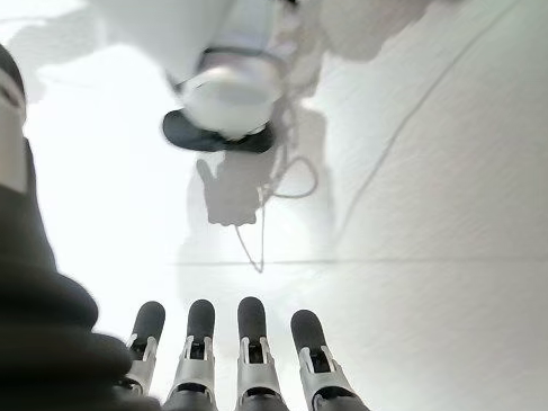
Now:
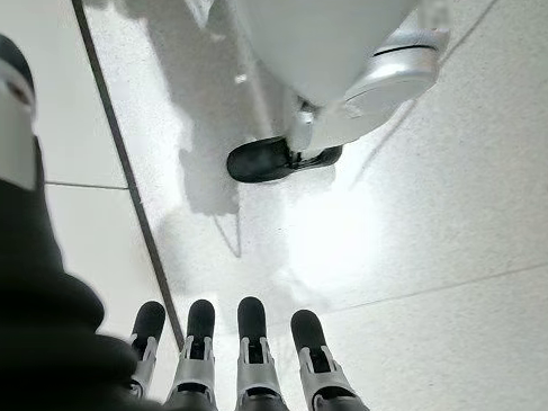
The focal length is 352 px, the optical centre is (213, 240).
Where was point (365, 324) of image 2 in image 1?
[144, 282]
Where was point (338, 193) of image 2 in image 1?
[148, 153]
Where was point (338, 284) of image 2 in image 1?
[129, 239]
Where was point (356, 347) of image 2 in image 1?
[131, 301]
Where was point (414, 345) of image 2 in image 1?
[181, 309]
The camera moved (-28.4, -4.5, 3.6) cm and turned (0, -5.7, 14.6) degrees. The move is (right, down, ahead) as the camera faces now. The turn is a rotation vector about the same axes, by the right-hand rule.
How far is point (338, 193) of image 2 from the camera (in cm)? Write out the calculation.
Same point in image 1: (148, 153)
Lens distortion: small
With the camera's turn undone = (148, 153) rotated by (0, 5.7, -14.6) degrees = (164, 169)
Shift in x = 164 − 338 = -174 px
Pixels from centre = 164 − 213 = -49 px
Depth = (focal length × move right − pixels from centre × move ahead) ÷ shift = (352 × (-28.4) − (-49) × 3.6) ÷ (-174) = (-9996.8 − (-176.4)) ÷ (-174) = -9820.4 ÷ (-174) = 56.4 cm
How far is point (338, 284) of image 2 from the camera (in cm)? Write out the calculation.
Same point in image 1: (129, 239)
Lens distortion: small
With the camera's turn undone = (129, 239) rotated by (0, 5.7, -14.6) degrees = (167, 255)
Shift in x = 167 − 338 = -171 px
Pixels from centre = 167 − 213 = -46 px
Depth = (focal length × move right − pixels from centre × move ahead) ÷ shift = (352 × (-28.4) − (-46) × 3.6) ÷ (-171) = (-9996.8 − (-165.6)) ÷ (-171) = -9831.2 ÷ (-171) = 57.5 cm
